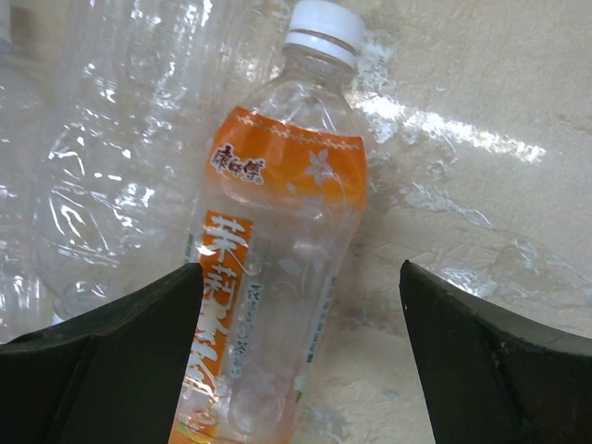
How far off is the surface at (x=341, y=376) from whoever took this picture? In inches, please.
8.1 in
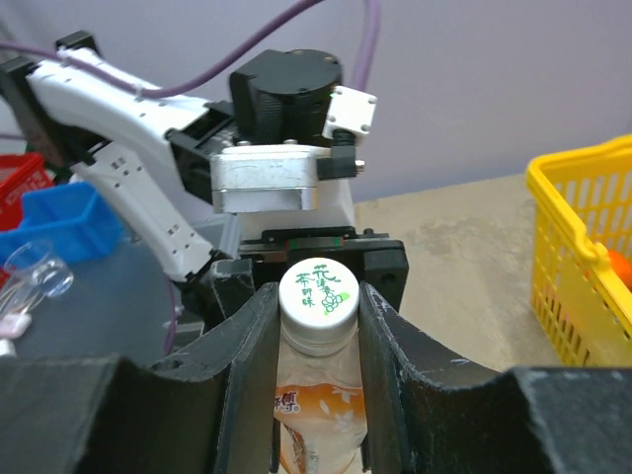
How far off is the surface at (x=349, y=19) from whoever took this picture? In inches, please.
23.9 in
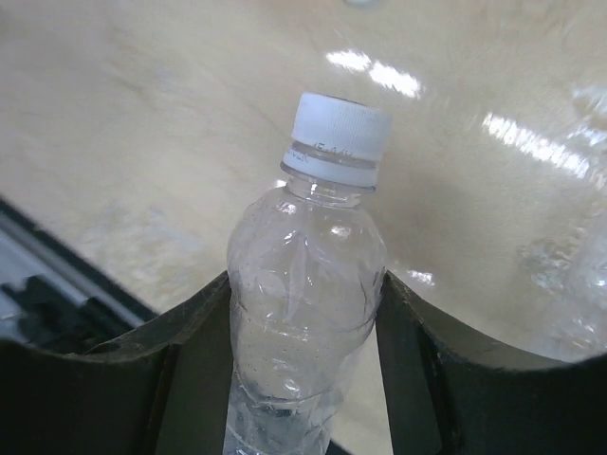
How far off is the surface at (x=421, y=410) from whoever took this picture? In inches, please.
3.2 in
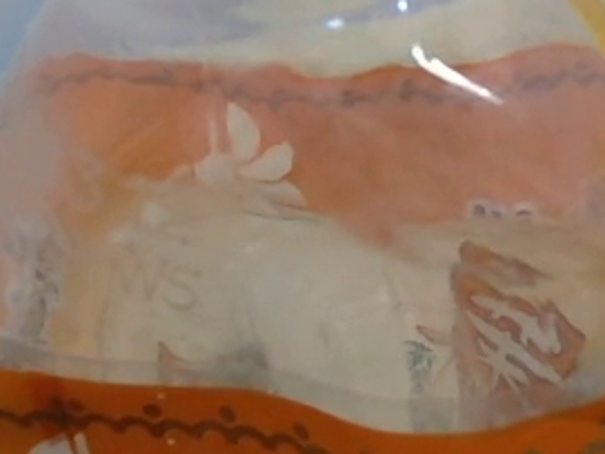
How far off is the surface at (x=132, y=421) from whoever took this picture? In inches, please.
1.8 in
